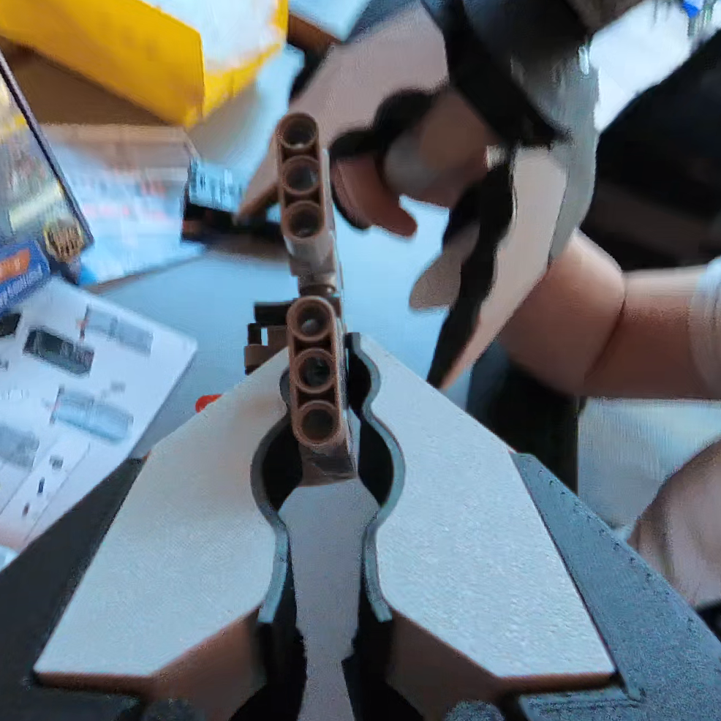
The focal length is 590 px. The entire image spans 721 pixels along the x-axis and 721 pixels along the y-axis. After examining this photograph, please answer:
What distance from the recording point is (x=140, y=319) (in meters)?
0.421

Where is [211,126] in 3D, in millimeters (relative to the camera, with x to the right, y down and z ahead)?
(-153, -236, 610)

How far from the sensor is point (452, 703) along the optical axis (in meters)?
0.066

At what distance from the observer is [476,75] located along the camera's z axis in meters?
0.217

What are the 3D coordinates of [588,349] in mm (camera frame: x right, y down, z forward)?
(176, -6, 468)

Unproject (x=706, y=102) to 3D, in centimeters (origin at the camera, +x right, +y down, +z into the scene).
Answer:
(51.7, -38.3, 93.5)

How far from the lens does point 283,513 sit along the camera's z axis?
0.369m

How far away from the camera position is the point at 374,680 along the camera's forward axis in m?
0.317

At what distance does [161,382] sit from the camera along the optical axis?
0.394m

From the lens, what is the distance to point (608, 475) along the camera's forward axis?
25.53 inches

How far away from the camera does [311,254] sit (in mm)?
102

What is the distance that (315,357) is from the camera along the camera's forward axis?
0.092 meters
